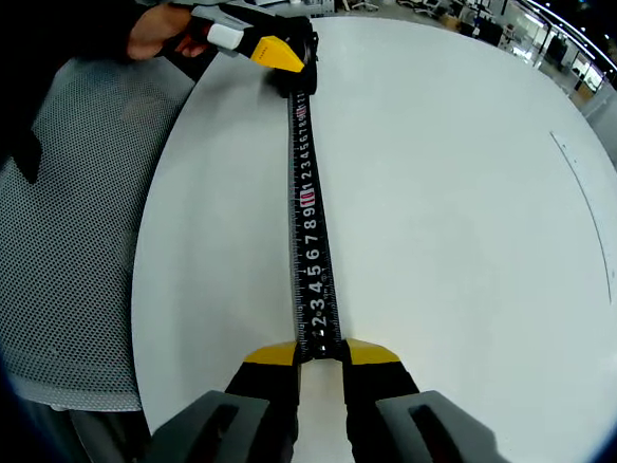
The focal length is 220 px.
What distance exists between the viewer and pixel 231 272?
0.488 ft

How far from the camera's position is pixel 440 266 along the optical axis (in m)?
0.13

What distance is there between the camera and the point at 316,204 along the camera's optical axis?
0.483ft

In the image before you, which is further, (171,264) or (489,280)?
(171,264)

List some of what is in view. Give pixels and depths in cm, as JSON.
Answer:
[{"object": "blade", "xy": [307, 220], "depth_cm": 14.3}]

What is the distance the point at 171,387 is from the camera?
0.12 meters

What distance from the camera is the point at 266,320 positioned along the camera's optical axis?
0.439 ft

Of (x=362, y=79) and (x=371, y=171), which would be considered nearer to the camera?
(x=371, y=171)

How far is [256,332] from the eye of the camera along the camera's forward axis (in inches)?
5.17

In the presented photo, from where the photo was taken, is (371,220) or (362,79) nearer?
(371,220)

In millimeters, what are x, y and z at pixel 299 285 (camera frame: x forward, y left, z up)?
(126, 5, -31)

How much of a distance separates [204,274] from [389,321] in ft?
0.43

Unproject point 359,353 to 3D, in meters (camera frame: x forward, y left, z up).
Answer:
(0.087, -0.022, -0.054)

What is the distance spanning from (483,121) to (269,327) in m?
0.31

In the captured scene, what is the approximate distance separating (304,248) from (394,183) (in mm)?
87

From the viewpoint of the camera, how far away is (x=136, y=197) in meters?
0.20

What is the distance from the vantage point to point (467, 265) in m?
0.13

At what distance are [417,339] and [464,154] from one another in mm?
169
